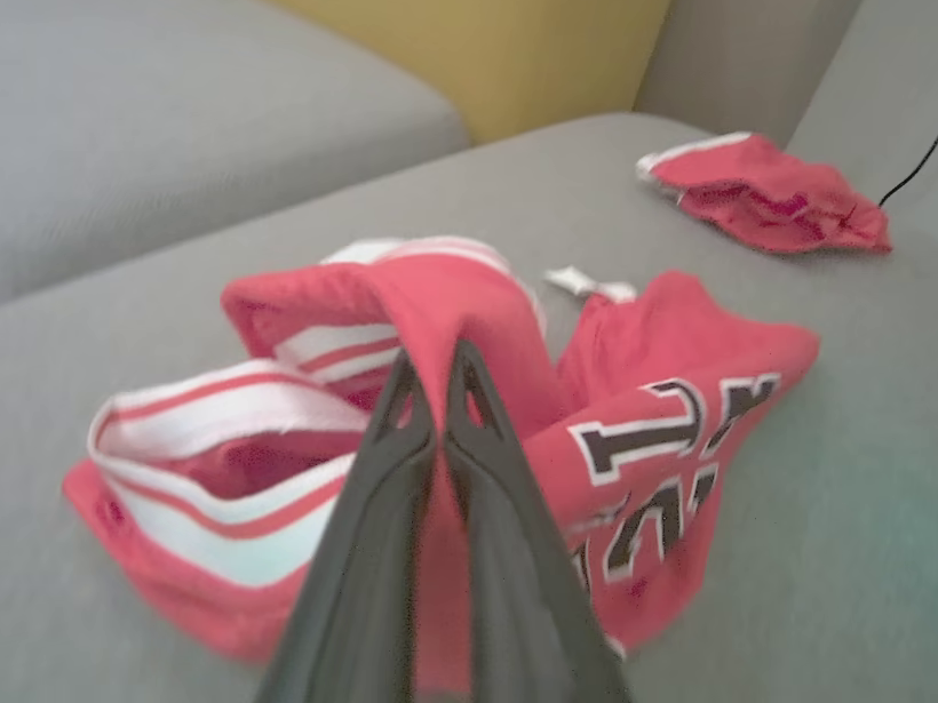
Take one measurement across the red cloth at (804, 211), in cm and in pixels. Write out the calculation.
Actual size ≈ 20.3 cm
Opposite edges: (666, 151), (890, 249)
Apparent size = √((890 − 666)² + (249 − 151)²) = 244 px
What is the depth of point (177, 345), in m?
0.288
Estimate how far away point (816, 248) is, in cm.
44.2
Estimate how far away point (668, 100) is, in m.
0.855
